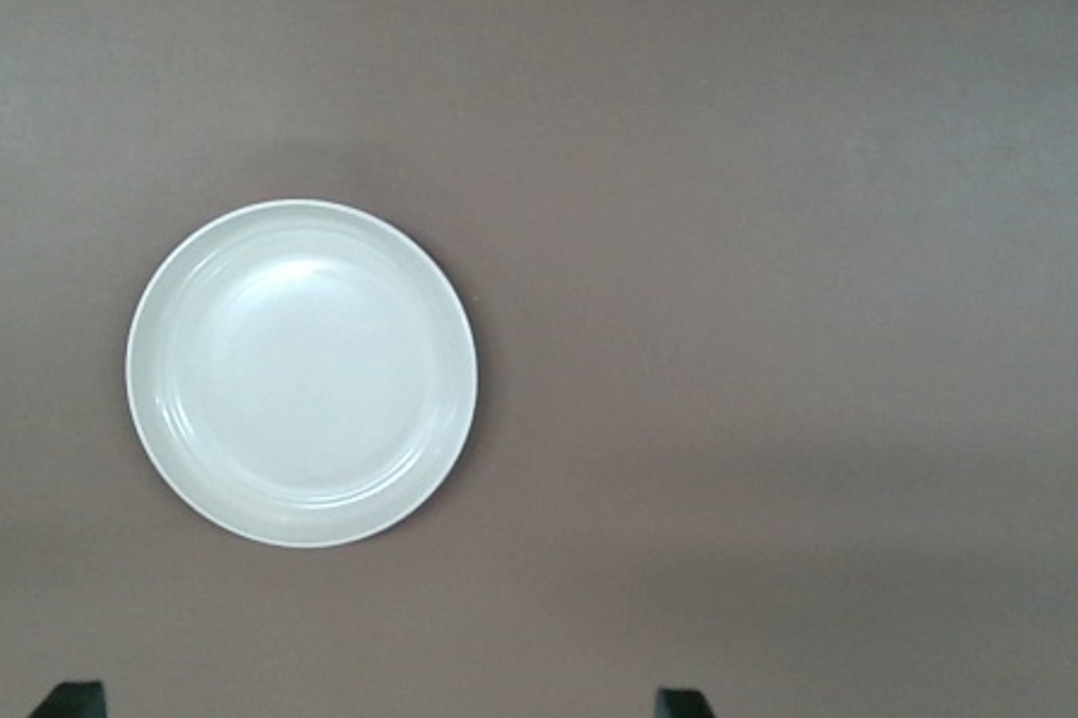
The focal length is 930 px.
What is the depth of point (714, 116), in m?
0.529
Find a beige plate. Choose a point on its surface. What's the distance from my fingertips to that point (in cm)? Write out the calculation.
Where the fingertips would meet: at (389, 709), depth ≈ 16.4 cm
Beige plate: at (303, 375), depth ≈ 54.6 cm
Forward = object depth − fingertip depth = 54.6 − 16.4 = 38.2 cm
Right of the fingertips ≈ -7.5 cm
Down from the fingertips ≈ -5.7 cm
Distance = √(forward² + right² + down²) = √(38.2² + (-7.5)² + (-5.7)²) = 39.3 cm
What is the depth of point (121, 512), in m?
0.564
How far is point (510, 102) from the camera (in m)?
0.530
